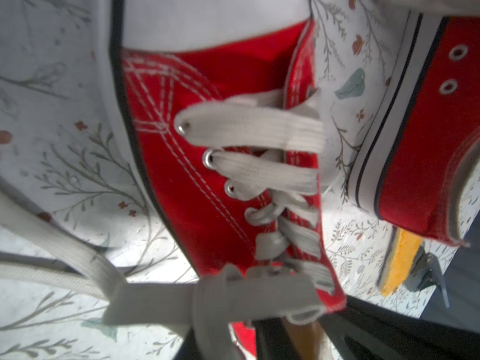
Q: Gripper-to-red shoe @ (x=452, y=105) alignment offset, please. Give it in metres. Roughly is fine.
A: Right 0.14 m, up 0.07 m.
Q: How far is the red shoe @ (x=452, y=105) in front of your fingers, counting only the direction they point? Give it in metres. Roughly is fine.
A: Approximately 0.08 m.
